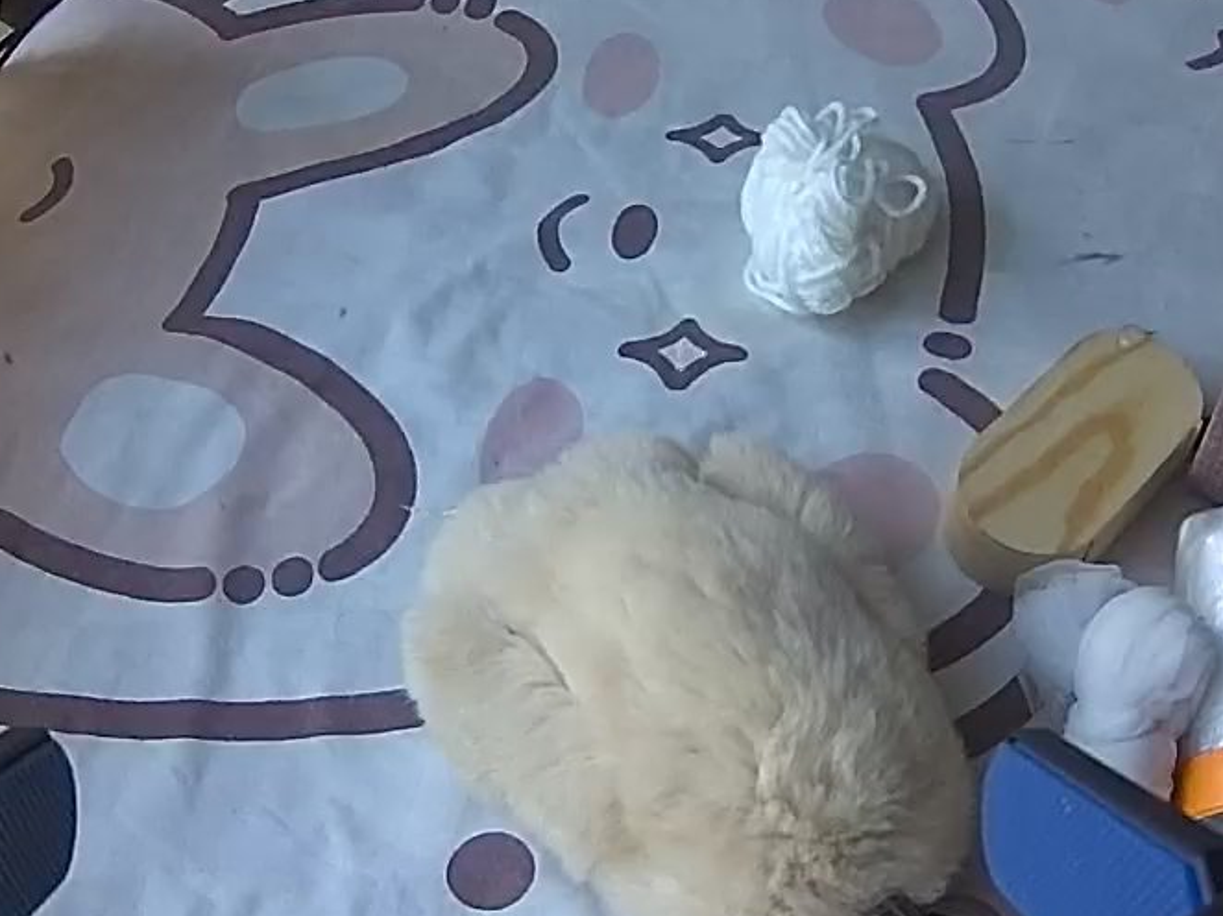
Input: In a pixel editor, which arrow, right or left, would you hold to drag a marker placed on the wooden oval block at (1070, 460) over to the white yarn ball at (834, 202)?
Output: Left
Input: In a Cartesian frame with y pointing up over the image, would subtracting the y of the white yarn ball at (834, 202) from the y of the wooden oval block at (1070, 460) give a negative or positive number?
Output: Negative
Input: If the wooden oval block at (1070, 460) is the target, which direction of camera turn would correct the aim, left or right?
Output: Right
